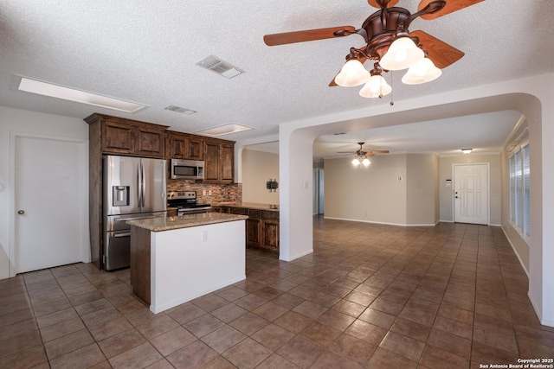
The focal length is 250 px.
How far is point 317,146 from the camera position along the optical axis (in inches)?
274

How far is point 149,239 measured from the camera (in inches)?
109

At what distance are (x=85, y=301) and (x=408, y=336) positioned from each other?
344 centimetres

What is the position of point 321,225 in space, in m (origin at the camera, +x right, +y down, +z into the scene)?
(1.45, 1.35, 8.24)

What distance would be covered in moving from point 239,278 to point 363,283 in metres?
1.70

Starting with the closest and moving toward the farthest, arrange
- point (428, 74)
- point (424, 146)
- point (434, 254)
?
1. point (428, 74)
2. point (434, 254)
3. point (424, 146)

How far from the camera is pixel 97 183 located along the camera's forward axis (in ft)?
13.2

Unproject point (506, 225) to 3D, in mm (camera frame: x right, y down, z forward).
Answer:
(5875, 1062, 6500)

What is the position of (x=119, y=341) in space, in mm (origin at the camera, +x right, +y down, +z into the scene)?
(-1351, 1347, 2174)

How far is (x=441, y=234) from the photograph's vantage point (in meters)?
6.83

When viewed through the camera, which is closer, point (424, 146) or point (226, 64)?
point (226, 64)

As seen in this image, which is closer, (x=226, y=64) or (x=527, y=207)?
(x=226, y=64)

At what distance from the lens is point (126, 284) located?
3.43 meters

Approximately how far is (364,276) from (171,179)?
13.0 ft

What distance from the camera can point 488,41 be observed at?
1928 millimetres

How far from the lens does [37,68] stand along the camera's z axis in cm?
236

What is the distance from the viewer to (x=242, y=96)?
10.3 feet

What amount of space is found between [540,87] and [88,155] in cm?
610

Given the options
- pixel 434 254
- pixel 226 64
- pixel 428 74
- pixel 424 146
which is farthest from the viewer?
pixel 424 146

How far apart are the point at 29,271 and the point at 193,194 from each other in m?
2.85

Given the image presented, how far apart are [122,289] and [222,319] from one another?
1.63m

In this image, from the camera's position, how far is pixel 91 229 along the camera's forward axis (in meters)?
4.28

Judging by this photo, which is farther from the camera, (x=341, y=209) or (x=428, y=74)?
(x=341, y=209)
